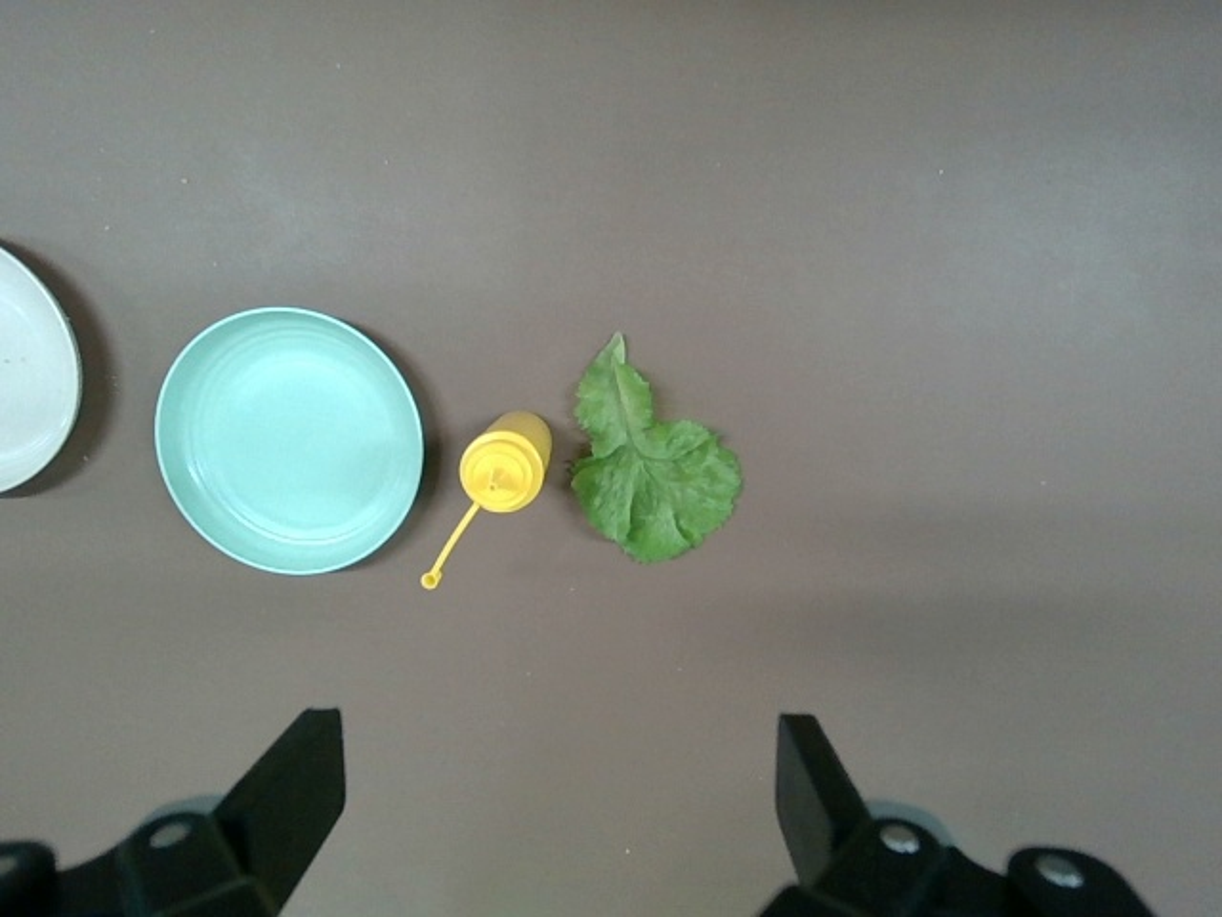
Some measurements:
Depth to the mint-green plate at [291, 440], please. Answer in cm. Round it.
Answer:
56 centimetres, roughly.
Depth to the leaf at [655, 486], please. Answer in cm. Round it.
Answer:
55 centimetres, roughly.
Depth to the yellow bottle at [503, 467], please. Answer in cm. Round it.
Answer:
41 centimetres, roughly.
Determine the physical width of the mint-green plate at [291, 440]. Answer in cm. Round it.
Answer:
Around 20 centimetres across.
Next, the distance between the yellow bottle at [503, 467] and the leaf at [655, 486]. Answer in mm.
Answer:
About 171 millimetres.
